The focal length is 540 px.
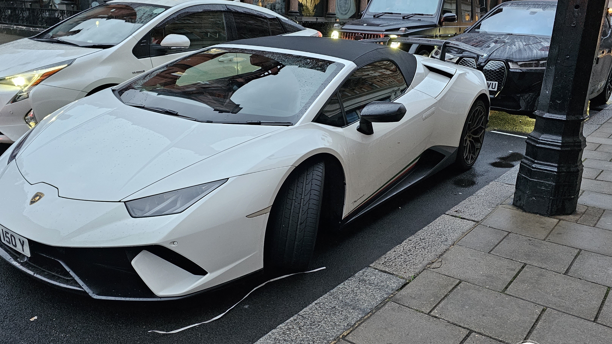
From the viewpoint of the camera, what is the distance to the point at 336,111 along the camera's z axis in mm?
3363

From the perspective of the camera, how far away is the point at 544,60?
271 inches

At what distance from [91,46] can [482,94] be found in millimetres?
3763

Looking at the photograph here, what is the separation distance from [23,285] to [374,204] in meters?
2.17

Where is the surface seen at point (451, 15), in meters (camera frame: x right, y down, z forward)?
(2.70, -2.91, 10.03)

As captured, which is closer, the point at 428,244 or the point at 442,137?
the point at 428,244

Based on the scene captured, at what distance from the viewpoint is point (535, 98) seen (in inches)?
271

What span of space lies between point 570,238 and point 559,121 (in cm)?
88

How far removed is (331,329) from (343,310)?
19 cm

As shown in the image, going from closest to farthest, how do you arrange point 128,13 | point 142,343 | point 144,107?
point 142,343
point 144,107
point 128,13

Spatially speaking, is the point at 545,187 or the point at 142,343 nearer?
the point at 142,343

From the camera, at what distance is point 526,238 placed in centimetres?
360

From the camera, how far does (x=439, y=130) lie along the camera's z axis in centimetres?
441

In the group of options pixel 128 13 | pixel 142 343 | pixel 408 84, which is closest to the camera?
pixel 142 343

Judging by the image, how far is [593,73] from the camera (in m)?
3.99

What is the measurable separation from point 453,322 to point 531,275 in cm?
78

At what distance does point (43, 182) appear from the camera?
2721 mm

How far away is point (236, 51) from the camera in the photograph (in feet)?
12.8

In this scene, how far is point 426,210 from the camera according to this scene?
4249 mm

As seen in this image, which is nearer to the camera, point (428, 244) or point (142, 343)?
point (142, 343)

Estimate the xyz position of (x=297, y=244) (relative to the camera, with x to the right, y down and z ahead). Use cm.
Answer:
(-5, 39, 288)

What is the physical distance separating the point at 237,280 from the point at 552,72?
2775 mm

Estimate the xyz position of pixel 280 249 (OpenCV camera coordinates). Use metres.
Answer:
(-0.14, 0.41, 2.86)
